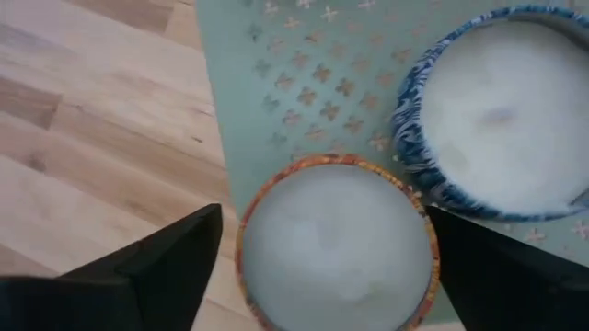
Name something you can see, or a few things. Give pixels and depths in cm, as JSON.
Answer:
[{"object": "orange-rimmed candle", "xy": [336, 244], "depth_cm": 10.5}]

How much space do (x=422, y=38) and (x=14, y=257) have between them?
1.464 feet

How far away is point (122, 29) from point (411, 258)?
351 millimetres

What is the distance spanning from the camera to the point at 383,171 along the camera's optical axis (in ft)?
0.33

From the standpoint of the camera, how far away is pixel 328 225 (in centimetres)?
10.6

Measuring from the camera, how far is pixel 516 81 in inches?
3.72

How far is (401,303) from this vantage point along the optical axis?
0.10 m

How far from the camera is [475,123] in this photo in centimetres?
10.1

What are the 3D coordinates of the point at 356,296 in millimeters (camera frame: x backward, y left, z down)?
(-104, -21, 45)

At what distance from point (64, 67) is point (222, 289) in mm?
291

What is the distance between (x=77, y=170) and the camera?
0.32m

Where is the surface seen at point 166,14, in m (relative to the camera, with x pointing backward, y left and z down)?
(-0.304, 0.132, -0.156)

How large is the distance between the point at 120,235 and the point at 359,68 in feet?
0.99

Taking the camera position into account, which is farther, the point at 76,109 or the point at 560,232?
the point at 76,109

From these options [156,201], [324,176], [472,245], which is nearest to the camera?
[472,245]

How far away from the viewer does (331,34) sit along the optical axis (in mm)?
124

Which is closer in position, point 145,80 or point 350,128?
point 350,128

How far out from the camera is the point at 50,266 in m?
0.32
